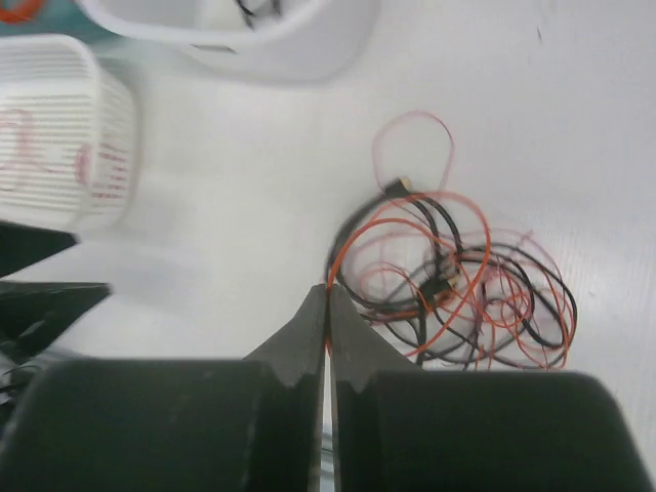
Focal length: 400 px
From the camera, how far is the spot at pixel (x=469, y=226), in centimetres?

approx. 38.8 cm

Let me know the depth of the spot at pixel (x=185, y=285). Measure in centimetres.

approx. 49.8 cm

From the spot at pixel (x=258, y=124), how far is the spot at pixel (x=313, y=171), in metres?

approx. 0.092 m

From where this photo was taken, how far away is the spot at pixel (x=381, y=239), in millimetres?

approx. 416 mm

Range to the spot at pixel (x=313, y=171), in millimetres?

approx. 443 mm

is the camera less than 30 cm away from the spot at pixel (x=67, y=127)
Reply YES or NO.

NO

